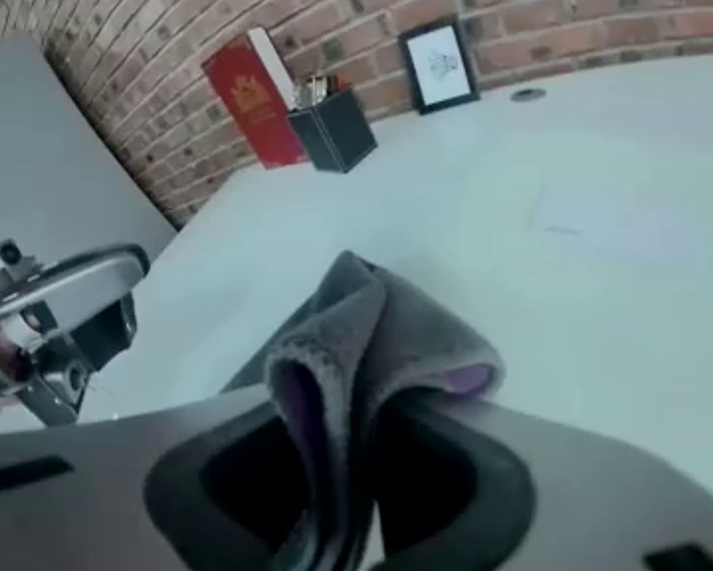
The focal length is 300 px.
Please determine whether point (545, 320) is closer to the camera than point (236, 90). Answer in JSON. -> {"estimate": true}
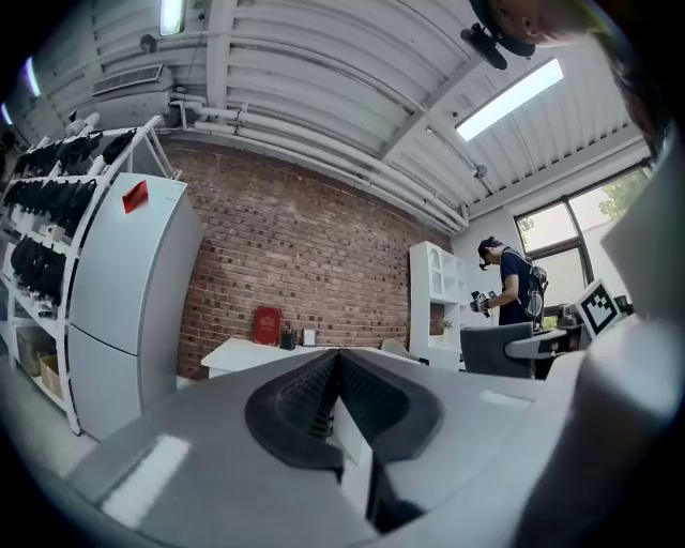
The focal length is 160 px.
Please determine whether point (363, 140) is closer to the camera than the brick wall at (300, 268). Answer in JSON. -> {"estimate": false}
